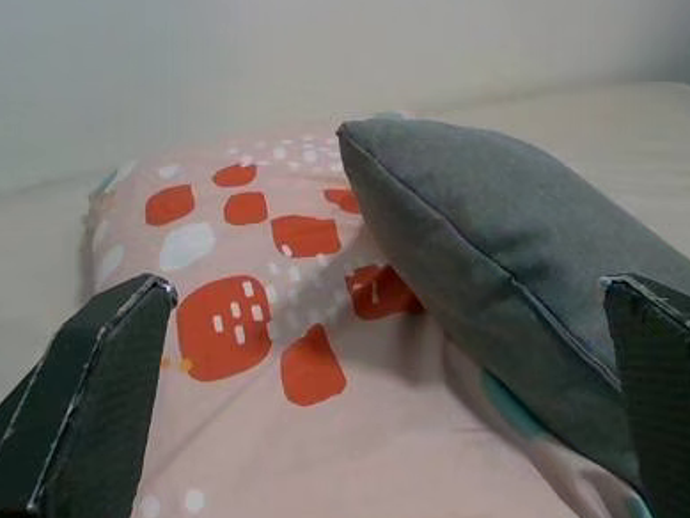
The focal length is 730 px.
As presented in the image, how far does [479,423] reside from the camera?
42.3 centimetres

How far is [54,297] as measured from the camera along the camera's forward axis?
730 millimetres

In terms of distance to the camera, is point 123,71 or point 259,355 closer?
point 259,355

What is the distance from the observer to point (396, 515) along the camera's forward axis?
380mm

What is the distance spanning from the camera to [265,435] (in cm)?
40.6

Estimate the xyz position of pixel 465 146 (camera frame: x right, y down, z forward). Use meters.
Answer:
(0.065, -0.062, 0.389)

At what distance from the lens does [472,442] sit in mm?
413

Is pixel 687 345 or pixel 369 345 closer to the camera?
pixel 687 345

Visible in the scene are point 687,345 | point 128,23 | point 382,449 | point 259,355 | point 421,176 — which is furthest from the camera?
point 128,23

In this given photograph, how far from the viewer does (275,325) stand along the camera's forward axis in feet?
1.538

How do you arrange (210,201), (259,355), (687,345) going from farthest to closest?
(210,201) → (259,355) → (687,345)

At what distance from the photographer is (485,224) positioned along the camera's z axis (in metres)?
0.364

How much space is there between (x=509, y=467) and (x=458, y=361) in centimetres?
6.9

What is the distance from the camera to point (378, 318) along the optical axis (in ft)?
1.548

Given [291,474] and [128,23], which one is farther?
[128,23]

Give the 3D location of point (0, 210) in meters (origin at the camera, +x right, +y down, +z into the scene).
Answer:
(-0.427, -0.061, 0.878)

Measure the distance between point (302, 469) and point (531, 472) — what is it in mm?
127

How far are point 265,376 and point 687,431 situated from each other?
363 millimetres

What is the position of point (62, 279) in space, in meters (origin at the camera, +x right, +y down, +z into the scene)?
(-0.299, 0.021, 0.754)

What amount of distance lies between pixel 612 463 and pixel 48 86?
761 mm

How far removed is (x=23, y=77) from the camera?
2.754ft

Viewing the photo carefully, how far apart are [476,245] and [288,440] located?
151 millimetres

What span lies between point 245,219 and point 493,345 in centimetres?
24.9
